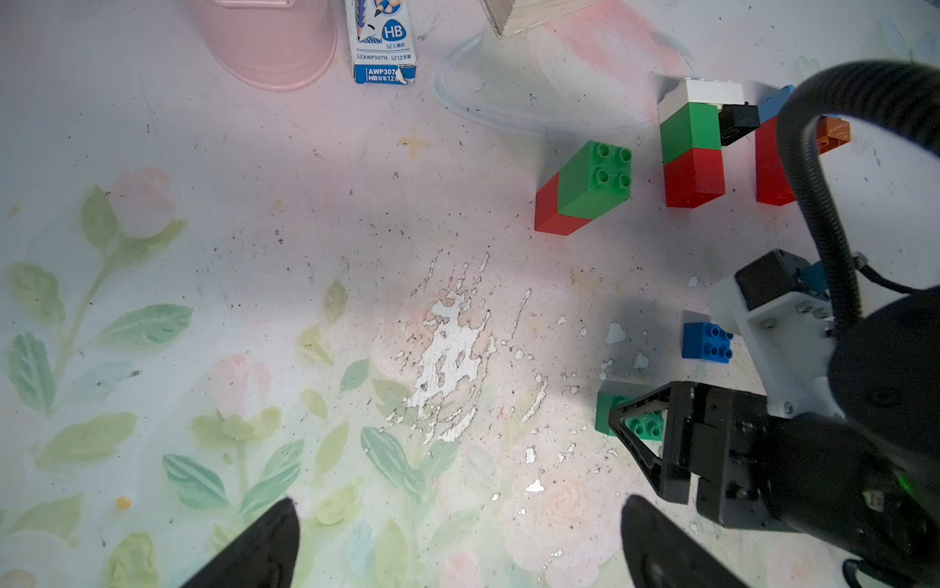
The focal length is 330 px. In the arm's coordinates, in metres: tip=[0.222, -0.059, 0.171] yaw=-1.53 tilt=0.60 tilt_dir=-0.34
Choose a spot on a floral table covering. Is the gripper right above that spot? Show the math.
Floral table covering: at (152, 305)
Where the gripper would land: (407, 403)
Offset right in the image ≈ -0.169 m
Offset up in the image ≈ 0.068 m
Image right, in the arm's axes = (cos(yaw), sin(yaw)) = (cos(-1.53), sin(-1.53)) = (0.041, -0.999)
Image up, in the arm's axes = (-sin(yaw), cos(yaw)) = (0.999, 0.041)
Move = offset right * image right + offset up * image up = -0.169 * (0.041, -0.999) + 0.068 * (0.999, 0.041) = (0.061, 0.172) m
Goal = tip + move = (0.222, -0.059) + (0.061, 0.172) = (0.283, 0.113) m
Distance to move = sqrt(0.061^2 + 0.172^2) = 0.182 m
Lined up (within 0.02 m)? 0.182 >= 0.02, so no
